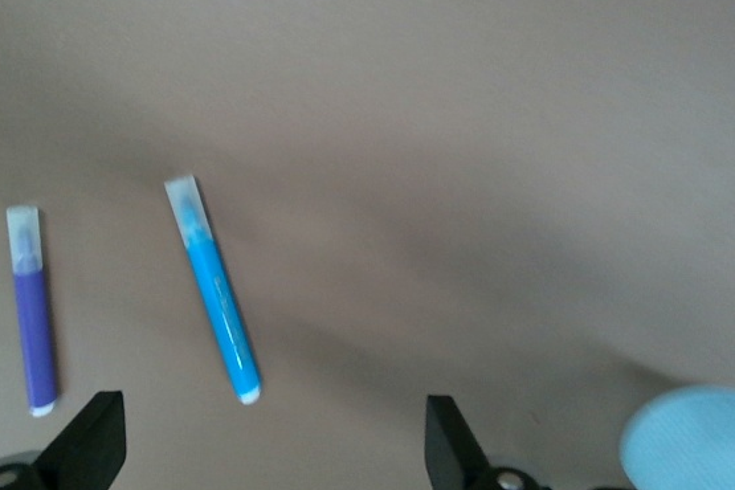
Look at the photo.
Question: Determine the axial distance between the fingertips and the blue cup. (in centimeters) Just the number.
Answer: 10.6

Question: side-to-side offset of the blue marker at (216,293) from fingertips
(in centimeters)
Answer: left by 4.1

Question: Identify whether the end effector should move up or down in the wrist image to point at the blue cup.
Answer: down

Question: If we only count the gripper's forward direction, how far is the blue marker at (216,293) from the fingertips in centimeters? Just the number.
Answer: 11.4

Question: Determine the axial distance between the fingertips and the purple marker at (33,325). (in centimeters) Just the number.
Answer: 13.0

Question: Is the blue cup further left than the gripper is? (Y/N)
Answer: N

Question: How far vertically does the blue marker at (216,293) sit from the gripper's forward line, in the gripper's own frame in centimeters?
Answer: up by 0.8

